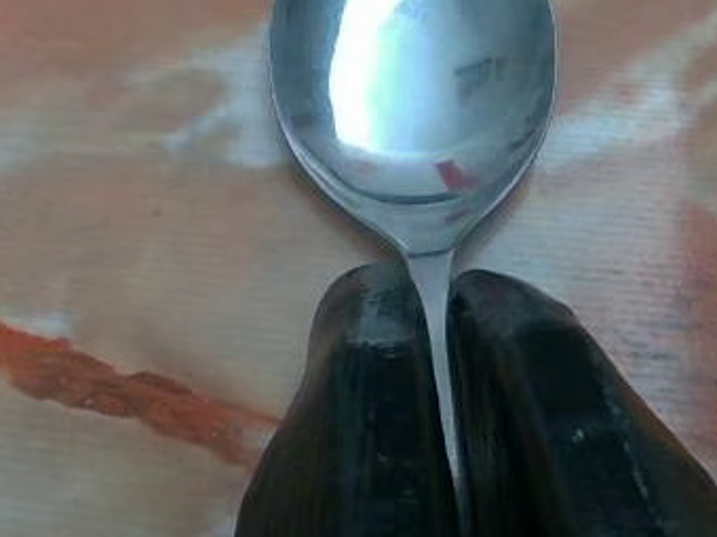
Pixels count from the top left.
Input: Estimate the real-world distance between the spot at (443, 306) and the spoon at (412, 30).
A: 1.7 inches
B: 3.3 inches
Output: A
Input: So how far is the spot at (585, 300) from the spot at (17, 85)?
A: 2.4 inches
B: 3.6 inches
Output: B
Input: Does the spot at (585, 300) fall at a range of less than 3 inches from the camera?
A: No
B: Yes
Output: A
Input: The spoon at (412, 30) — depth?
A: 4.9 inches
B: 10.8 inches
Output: A
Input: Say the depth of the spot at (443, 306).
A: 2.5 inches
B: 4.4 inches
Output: B
